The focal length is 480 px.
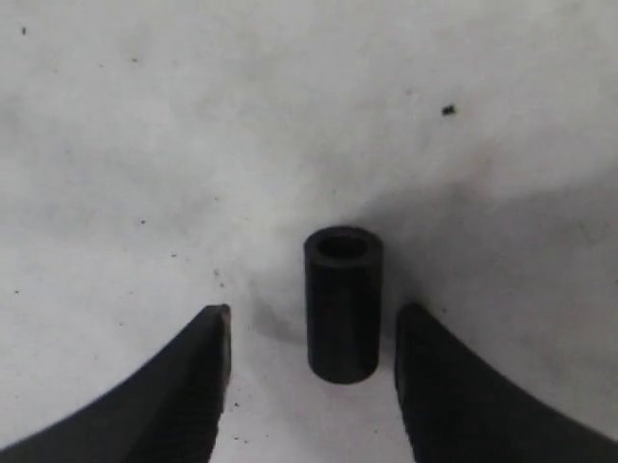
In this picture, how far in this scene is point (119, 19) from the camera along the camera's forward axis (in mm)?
99

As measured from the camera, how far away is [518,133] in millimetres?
86

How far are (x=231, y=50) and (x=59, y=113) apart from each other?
0.050 m

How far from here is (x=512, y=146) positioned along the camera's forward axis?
0.087 m

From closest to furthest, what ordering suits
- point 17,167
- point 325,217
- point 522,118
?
point 522,118 < point 325,217 < point 17,167

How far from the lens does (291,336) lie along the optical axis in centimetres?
12.8

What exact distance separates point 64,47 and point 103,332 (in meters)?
0.087

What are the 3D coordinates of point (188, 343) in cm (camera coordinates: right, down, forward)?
(-2.4, 2.2, 9.5)

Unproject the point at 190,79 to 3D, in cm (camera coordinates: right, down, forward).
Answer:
(-2.5, -3.3, 10.0)

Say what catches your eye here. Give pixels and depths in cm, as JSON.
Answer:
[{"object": "black sleeve", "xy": [344, 304], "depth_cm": 10.1}]

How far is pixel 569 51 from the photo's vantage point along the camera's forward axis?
0.252ft

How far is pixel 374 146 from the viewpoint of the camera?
9.5 centimetres

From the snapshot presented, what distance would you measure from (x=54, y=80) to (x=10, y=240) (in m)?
0.059

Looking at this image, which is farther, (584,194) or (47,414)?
(47,414)

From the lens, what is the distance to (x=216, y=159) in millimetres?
108

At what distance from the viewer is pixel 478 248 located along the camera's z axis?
9.9 centimetres

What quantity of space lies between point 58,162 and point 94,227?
0.019 meters

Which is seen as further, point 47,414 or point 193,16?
point 47,414
